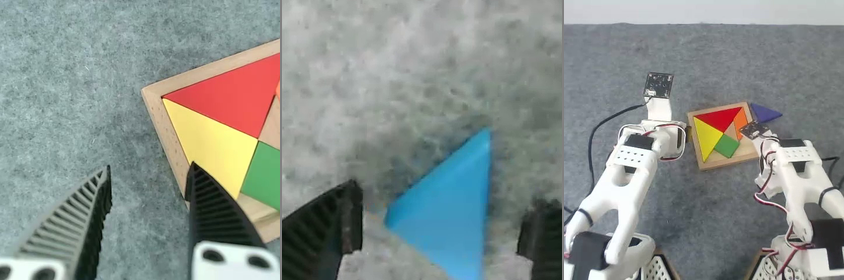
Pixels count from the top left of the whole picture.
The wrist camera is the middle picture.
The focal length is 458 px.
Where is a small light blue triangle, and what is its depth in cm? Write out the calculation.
Pixel: (449, 208)
Opposite edges: (388, 206), (488, 212)
Size in the image = sqrt((488 - 388)**2 + (212 - 206)**2) = 100 px
True size ~ 2.7 cm
Distance from the camera = focal length * true size / size in the image = 458 * 2.7 / 100 = 12.4 cm
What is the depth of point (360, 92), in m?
0.111
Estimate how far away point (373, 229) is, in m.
0.133
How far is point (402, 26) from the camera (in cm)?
10.3
